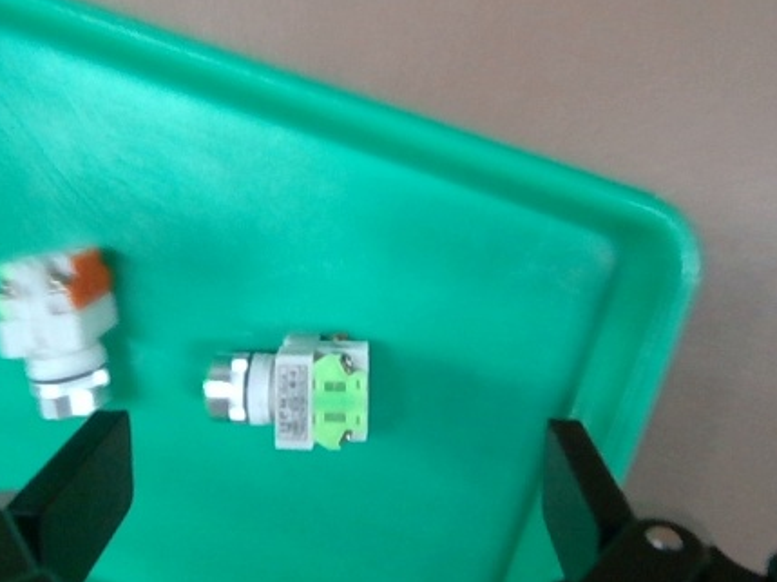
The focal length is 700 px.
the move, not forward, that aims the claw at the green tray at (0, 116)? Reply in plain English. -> 14 centimetres to the left and 8 centimetres up to line up with the green tray.
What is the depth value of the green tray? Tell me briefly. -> The depth is 28 centimetres.
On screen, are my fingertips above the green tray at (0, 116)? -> No.
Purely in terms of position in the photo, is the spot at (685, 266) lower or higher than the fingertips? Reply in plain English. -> The spot at (685, 266) is higher in the photo.
